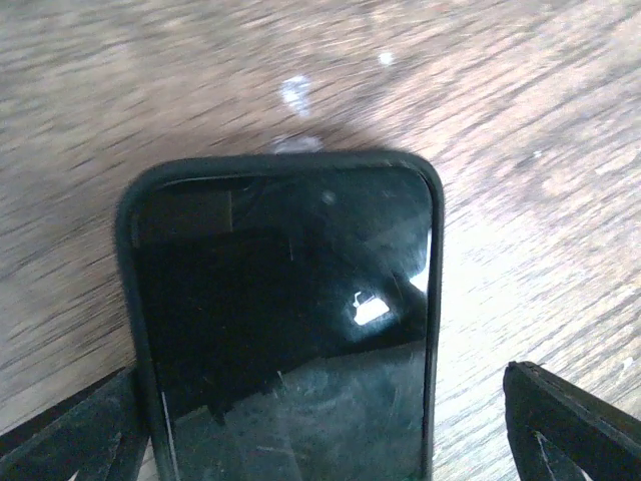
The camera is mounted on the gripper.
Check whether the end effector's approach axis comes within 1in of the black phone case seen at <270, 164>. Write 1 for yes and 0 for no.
0
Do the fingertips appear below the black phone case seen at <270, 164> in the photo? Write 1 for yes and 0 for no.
1
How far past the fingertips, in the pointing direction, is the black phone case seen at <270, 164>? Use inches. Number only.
0.4
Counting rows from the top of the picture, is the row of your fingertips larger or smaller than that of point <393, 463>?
smaller
